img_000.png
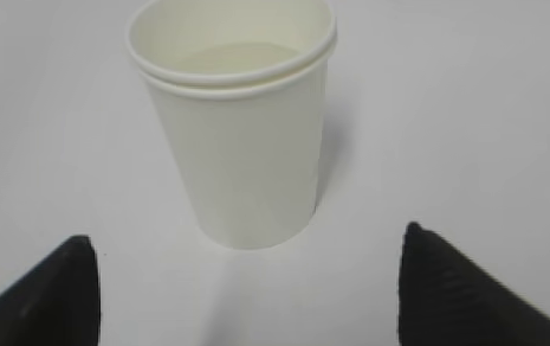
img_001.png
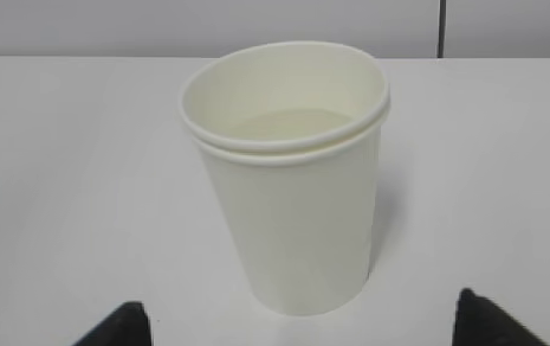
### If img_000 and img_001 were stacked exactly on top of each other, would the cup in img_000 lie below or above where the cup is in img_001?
above

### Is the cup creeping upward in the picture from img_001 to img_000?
yes

